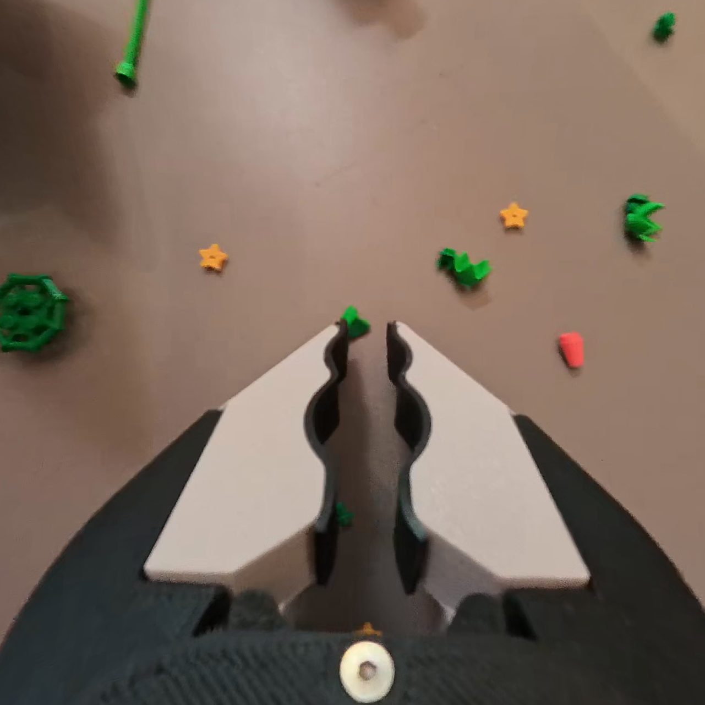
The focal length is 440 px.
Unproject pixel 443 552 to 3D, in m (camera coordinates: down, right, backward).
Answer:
(0.031, 0.014, -0.067)

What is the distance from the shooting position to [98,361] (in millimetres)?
169

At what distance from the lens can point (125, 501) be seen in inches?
2.94

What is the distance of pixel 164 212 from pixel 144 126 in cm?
3.7

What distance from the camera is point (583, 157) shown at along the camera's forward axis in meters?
0.174

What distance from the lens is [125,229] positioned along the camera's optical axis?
0.177 m

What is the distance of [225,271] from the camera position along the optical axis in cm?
17.3

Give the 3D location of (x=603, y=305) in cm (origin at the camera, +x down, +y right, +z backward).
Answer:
(-1.7, 9.6, -16.5)

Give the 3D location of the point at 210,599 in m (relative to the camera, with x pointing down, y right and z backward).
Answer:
(0.034, -0.019, -0.060)

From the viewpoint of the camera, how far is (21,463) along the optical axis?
164 mm

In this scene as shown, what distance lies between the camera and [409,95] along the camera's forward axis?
0.181 meters

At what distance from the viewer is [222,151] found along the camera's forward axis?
180 millimetres

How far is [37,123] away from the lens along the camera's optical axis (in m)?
0.185
